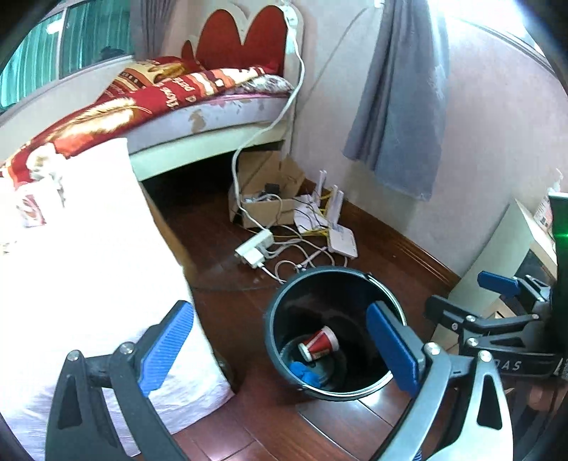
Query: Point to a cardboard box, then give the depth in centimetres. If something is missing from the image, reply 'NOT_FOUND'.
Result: (263,209), 79 cm
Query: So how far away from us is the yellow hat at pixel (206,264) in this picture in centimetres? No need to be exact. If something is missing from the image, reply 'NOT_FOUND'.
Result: NOT_FOUND
